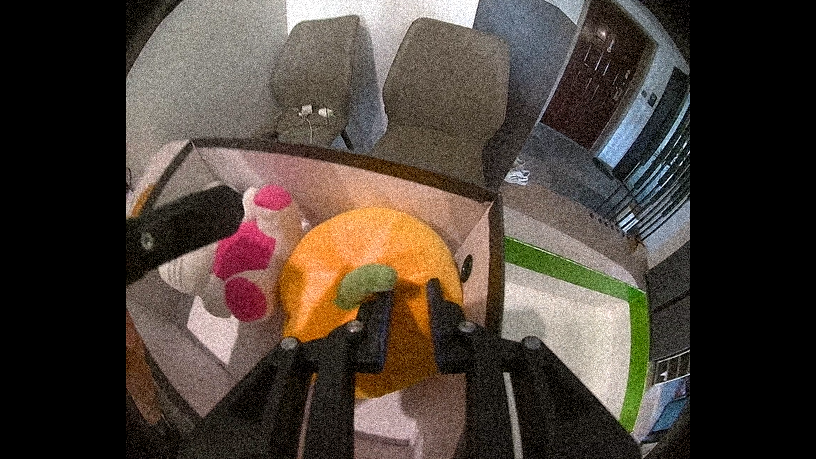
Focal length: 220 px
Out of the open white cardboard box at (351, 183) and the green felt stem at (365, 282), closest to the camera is the green felt stem.
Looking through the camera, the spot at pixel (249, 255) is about 143mm away.
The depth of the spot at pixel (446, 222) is 163mm.
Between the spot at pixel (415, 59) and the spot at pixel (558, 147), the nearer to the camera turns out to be the spot at pixel (415, 59).
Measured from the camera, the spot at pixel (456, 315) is 93mm away.
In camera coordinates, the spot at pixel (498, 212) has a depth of 129mm.
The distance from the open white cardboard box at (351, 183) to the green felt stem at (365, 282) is 82mm.
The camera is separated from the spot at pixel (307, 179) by 159mm.
